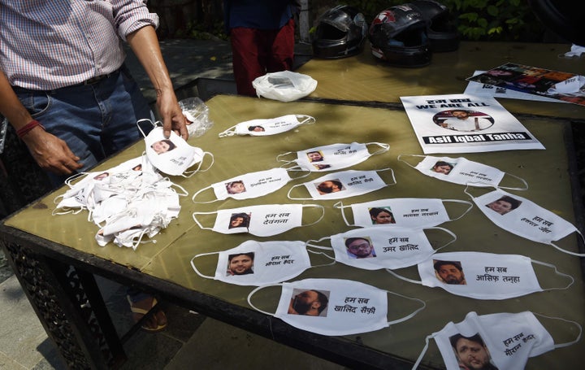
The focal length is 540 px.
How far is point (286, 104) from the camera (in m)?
1.836
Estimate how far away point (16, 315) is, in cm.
192.0
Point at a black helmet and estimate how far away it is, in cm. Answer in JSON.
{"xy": [400, 37], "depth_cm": 219.1}
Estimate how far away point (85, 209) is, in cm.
132.1
